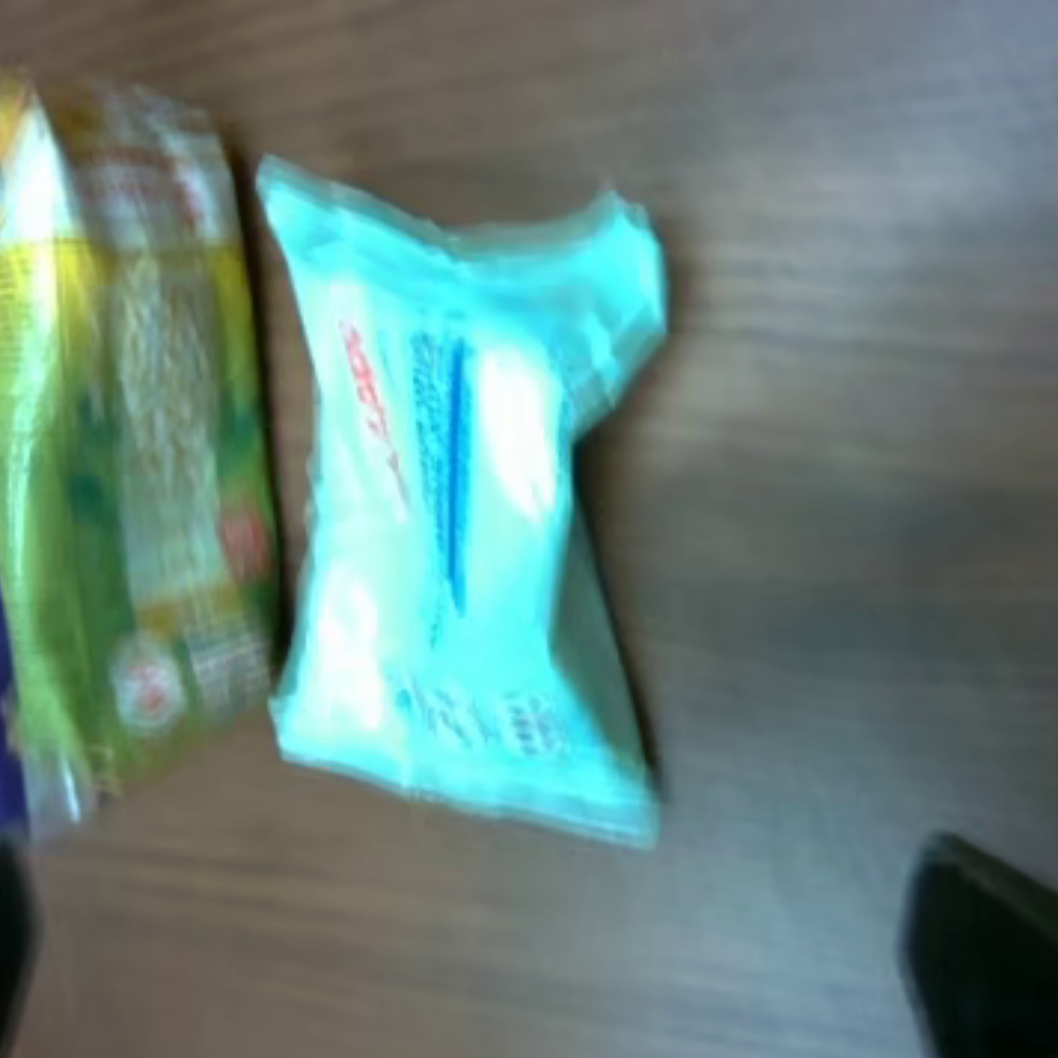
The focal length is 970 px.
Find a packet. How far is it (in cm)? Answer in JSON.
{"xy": [72, 176], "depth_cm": 17.8}
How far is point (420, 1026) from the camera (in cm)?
25.4
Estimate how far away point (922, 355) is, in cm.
17.0
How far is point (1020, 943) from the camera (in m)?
0.075
